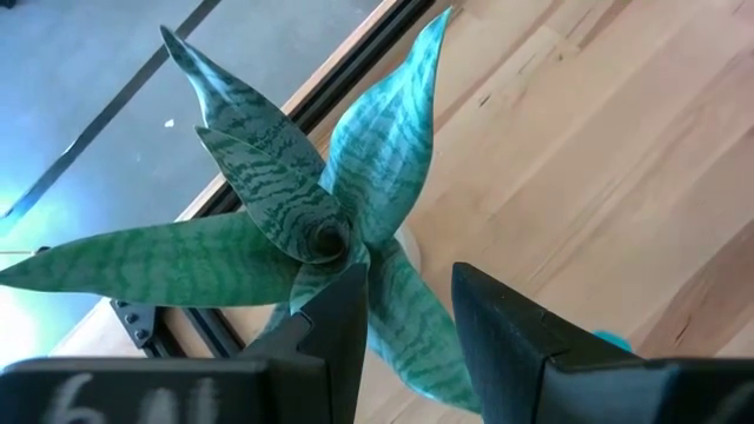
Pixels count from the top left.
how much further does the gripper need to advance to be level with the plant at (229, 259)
About 84 mm
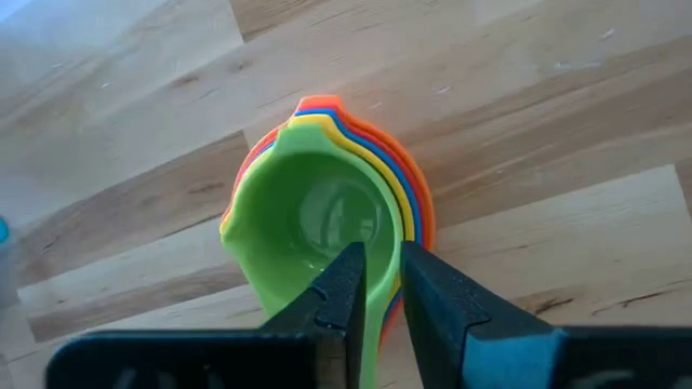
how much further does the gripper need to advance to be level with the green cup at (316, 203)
About 56 mm
